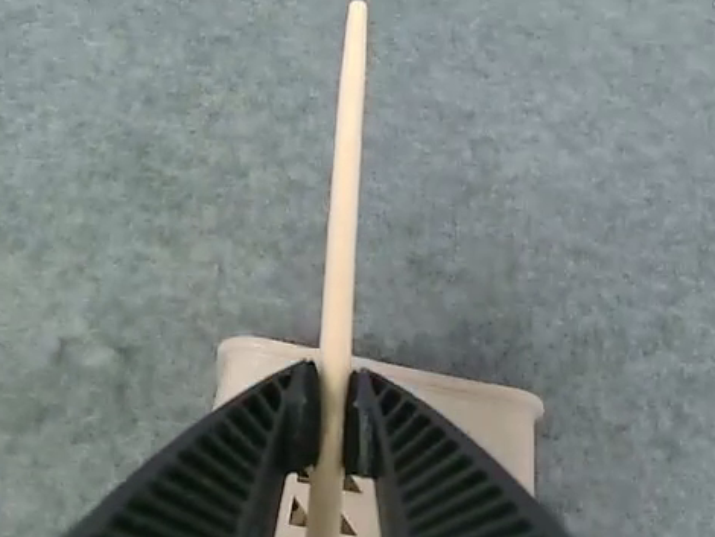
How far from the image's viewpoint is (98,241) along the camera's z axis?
1.208ft

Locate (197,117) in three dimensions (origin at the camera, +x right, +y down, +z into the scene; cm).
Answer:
(-9.6, -9.0, 41.4)

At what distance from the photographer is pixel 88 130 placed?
1.308 feet

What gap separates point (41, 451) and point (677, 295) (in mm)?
355

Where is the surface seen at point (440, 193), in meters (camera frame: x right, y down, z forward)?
(0.051, -0.046, 0.417)

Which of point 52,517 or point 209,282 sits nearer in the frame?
point 52,517

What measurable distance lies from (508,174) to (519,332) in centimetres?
10.8

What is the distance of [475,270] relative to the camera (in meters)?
0.40

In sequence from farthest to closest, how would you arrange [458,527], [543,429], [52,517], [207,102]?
[207,102] > [543,429] > [52,517] > [458,527]

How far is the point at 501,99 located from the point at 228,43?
183mm

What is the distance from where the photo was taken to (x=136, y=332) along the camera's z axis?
350 mm

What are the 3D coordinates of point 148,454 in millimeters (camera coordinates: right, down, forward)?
(-97, 86, 325)

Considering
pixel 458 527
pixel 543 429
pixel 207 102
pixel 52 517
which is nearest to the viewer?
pixel 458 527

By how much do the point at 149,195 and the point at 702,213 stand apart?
0.35 m

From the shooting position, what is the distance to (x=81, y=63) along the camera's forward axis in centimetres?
41.9

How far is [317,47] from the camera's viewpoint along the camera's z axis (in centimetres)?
45.5

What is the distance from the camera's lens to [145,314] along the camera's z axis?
1.163 ft

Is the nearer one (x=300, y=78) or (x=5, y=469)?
(x=5, y=469)

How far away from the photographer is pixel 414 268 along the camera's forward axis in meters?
0.39

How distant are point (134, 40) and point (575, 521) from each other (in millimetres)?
377

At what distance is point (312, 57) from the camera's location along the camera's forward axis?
0.45 meters

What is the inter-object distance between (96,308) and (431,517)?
29.5cm

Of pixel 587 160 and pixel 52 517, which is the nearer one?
pixel 52 517
